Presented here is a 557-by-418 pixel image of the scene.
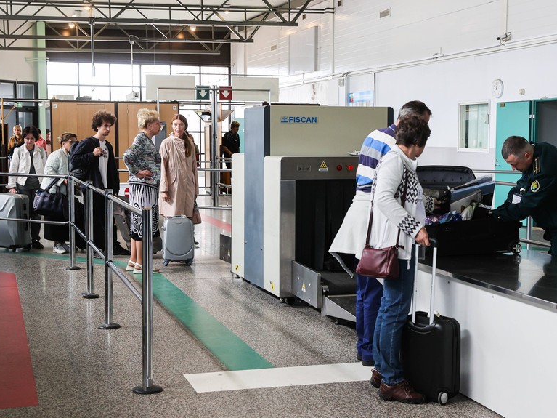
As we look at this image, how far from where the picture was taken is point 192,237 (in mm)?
7885

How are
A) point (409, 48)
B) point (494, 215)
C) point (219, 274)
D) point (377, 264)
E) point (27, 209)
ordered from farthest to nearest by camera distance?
point (409, 48), point (27, 209), point (219, 274), point (494, 215), point (377, 264)

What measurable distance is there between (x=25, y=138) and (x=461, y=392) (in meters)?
8.33

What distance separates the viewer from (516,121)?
40.0 ft

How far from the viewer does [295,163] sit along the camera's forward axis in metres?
5.92

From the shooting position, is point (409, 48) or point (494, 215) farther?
point (409, 48)

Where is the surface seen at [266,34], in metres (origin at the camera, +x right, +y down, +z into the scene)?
(-0.42, -5.95, 24.74)

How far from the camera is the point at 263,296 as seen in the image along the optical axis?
6.52m

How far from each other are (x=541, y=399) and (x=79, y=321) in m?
3.55

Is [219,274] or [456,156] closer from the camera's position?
[219,274]

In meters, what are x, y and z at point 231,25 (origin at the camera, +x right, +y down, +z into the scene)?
(-1.28, -4.98, 19.67)

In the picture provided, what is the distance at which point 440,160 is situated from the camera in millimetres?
14640

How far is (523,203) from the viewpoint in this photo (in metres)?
4.44

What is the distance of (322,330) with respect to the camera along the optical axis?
5349 millimetres

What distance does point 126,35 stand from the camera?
2698 cm

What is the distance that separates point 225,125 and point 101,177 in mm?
20241

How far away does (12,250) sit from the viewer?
9.10 meters

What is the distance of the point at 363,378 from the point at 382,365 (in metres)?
0.45

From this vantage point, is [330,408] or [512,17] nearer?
[330,408]

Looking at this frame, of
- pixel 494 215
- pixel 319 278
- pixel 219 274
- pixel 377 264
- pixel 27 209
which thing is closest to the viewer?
pixel 377 264

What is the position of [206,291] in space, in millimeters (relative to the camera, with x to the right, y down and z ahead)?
(-666, 767, 6718)

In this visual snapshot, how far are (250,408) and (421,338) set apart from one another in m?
0.96

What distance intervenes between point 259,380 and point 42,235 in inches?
282
